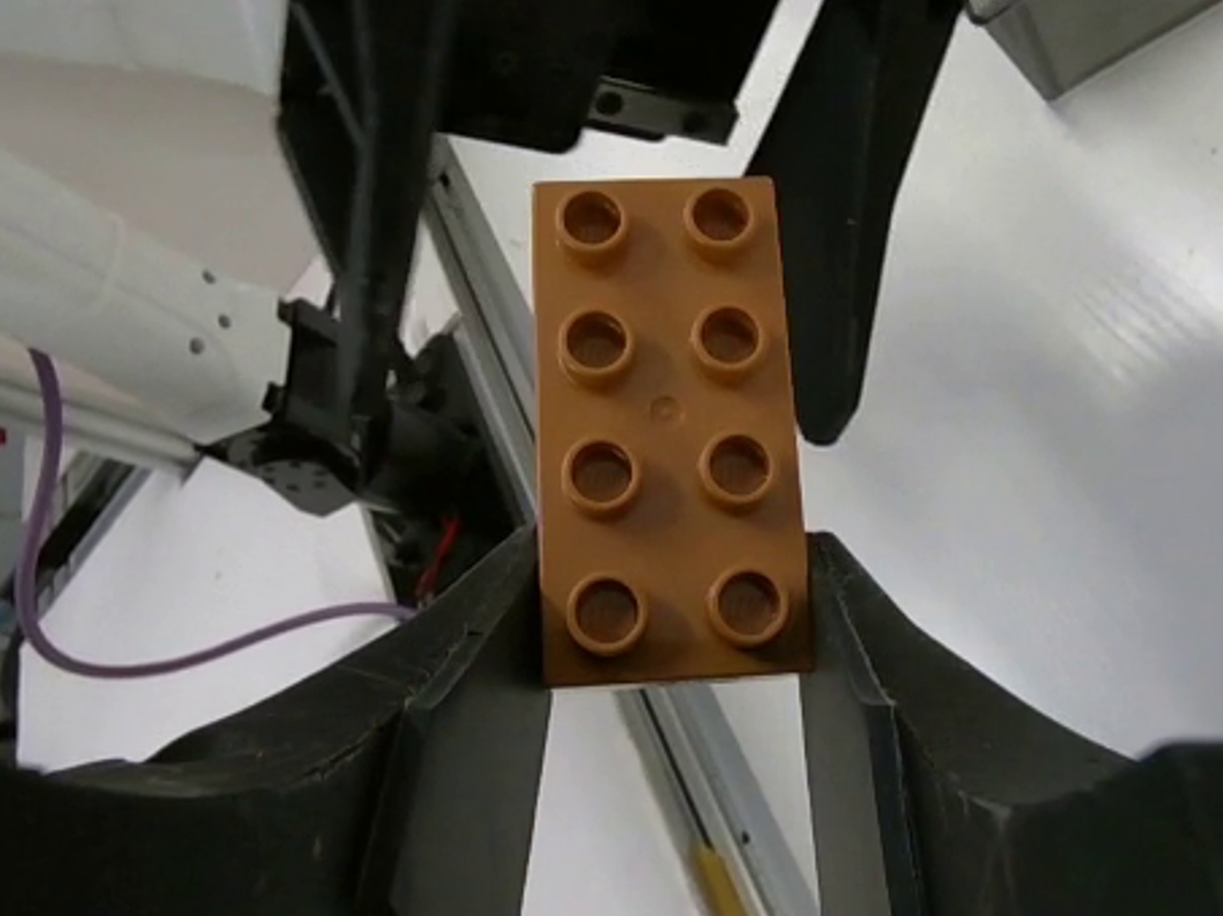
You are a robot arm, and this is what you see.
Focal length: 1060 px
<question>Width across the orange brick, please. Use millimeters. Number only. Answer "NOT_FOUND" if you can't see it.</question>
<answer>31</answer>
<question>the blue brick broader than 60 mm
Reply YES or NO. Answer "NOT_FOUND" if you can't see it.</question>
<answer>NOT_FOUND</answer>
